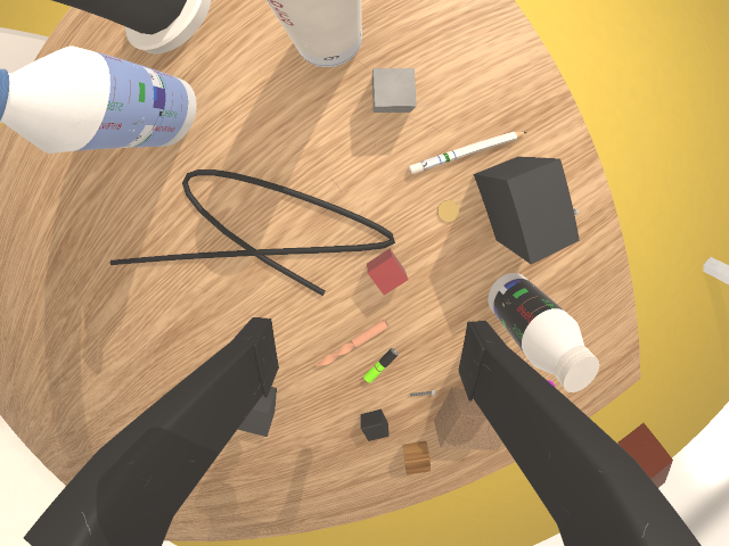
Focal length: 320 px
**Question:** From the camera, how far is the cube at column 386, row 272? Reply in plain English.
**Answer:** Judging by eye, the cube at column 386, row 272 is 25.5 cm from the camera.

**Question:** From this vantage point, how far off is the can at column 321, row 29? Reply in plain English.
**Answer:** The can at column 321, row 29 sits 14.0 cm from the camera.

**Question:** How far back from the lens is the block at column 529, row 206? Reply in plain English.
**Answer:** In this image, the depth of the block at column 529, row 206 is roughly 19.2 cm.

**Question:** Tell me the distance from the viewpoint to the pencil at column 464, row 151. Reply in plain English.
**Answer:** The pencil at column 464, row 151 lies at roughly 23.7 cm from the camera.

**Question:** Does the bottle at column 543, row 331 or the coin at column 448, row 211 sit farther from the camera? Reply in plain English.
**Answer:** Comparing the bottle at column 543, row 331 with the coin at column 448, row 211, the object at greater depth is the coin.

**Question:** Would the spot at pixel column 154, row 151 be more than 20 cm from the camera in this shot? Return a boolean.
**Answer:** True

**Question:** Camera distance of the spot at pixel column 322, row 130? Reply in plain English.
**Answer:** Measured from the camera, the spot at pixel column 322, row 130 is 23.8 cm away.

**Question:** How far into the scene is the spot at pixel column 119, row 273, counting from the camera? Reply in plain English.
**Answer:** From where the picture was taken, the spot at pixel column 119, row 273 is about 28.1 cm away.

